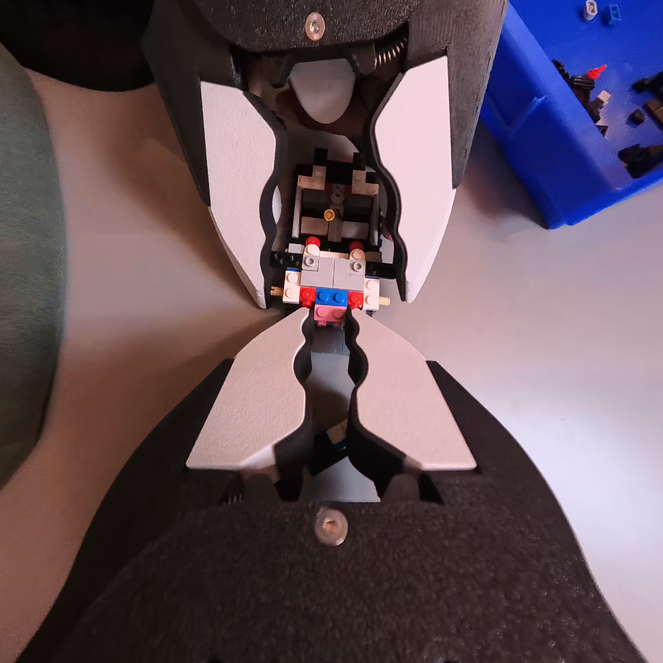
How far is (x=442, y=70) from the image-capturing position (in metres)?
0.09

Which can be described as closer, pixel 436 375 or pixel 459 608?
pixel 459 608

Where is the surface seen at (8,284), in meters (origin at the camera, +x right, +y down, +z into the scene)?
(-0.147, -0.022, 0.126)

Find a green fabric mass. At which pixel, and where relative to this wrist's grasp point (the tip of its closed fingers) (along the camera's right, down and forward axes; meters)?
(25, 250), offset (-0.148, -0.031, -0.010)

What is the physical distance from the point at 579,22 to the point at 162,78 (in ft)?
1.05

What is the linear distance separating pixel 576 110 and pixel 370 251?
0.387 feet

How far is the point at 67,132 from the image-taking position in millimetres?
171

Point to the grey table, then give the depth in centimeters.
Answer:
[519, 358], 16.2 centimeters

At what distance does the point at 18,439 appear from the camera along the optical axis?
129 mm

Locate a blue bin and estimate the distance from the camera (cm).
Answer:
(560,151), 14.2 cm

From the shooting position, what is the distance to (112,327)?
0.491ft

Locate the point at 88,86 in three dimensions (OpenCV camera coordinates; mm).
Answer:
(-155, -156, 178)

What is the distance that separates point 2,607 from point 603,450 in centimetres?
30.1

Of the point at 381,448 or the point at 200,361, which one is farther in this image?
the point at 200,361

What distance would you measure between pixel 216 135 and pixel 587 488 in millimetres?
242

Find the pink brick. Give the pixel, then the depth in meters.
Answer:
(329, 313), 0.139 meters

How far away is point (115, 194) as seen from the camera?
0.542ft

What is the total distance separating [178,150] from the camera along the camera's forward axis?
0.571 feet

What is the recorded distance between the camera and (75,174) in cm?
16.6

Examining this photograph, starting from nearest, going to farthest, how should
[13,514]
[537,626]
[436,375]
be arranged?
1. [537,626]
2. [436,375]
3. [13,514]

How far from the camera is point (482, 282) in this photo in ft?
0.56
